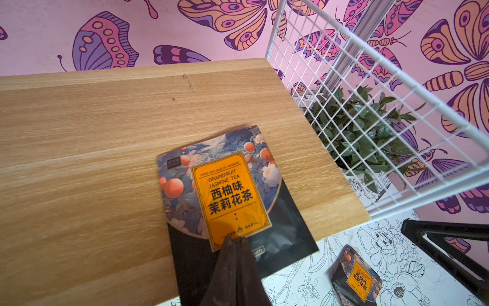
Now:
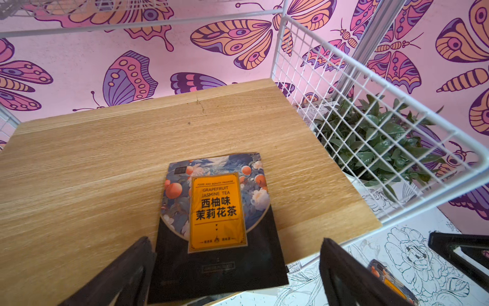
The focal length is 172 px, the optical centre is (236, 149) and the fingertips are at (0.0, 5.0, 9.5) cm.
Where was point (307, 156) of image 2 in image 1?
[301, 145]
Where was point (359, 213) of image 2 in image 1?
[350, 206]
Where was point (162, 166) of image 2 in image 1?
[141, 146]
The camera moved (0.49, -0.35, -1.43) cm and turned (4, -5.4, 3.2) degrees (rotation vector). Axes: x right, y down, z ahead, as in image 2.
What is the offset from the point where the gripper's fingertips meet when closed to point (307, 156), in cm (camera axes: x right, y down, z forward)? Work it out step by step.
Match in image 1: (301, 145)
Lens distortion: small
Corrected for the turn = (301, 145) rotated by (-4, 5.4, -3.2) degrees = (320, 153)
Shift in x = 320 - 307 = 13 px
Pixels from centre = 320 - 236 = 84 px
Depth = (focal length · move right - pixels from centre · move ahead) / shift = (172 · 0.49 - 84 · (-1.43)) / 13 = (84.28 - (-120.12)) / 13 = 204.4 / 13 = 15.7 cm
Right of the camera = (x - centre x) · depth / focal length = (307 - 236) · 15.7 / 172 = 6.5 cm
Down from the camera = (y - centre y) · depth / focal length = (156 - 149) · 15.7 / 172 = 0.6 cm
Offset = (right, down, depth) - fingertips = (6.5, 0.6, 15.7) - (0.0, 5.0, 9.5) = (6.5, -4.4, 6.2) cm
Between the fingers? no
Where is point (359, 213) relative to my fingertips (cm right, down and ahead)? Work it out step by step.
Match in image 1: (350, 206)
Lens distortion: small
Corrected for the turn = (350, 206) rotated by (-4, 5.4, -3.2) degrees = (382, 217)
Shift in x = 382 - 359 = 23 px
Pixels from centre = 382 - 236 = 146 px
Depth = (focal length · move right - pixels from centre · move ahead) / shift = (172 · 0.49 - 146 · (-1.43)) / 23 = (84.28 - (-208.78)) / 23 = 293.06 / 23 = 12.7 cm
Right of the camera ≈ 9.2 cm
Down from the camera ≈ 4.4 cm
Offset = (right, down, depth) - fingertips = (9.2, 4.4, 12.7) - (0.0, 5.0, 9.5) = (9.2, -0.6, 3.2) cm
Between the fingers? no
